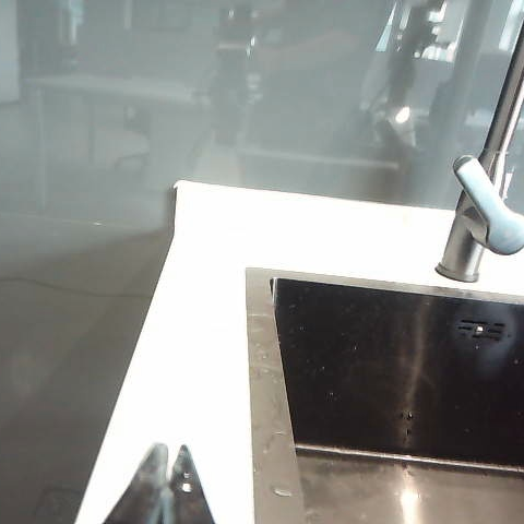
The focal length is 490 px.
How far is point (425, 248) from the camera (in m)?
0.61
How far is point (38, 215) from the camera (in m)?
0.63
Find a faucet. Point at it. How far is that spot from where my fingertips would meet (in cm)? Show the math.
Where the fingertips would meet: at (171, 461), depth ≈ 9.5 cm
Faucet: at (484, 223), depth ≈ 48.2 cm
Forward = object depth - fingertip depth = 48.2 - 9.5 = 38.7 cm
Right of the fingertips ≈ 26.4 cm
Down from the fingertips ≈ -7.7 cm
Distance = √(forward² + right² + down²) = √(38.7² + 26.4² + (-7.7)²) = 47.5 cm
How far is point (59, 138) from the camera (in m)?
0.59
